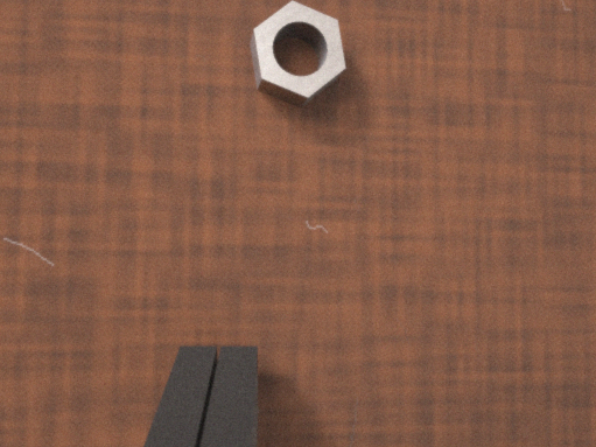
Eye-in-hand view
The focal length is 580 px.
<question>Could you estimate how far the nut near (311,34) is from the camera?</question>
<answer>About 11.3 centimeters</answer>
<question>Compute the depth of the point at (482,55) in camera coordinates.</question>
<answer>About 12.4 centimeters</answer>
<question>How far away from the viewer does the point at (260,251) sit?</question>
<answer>About 11.4 centimeters</answer>
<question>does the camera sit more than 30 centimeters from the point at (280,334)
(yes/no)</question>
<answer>No</answer>
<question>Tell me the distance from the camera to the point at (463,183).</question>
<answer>About 12.2 centimeters</answer>
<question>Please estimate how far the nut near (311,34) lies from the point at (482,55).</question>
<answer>About 3.8 centimeters</answer>
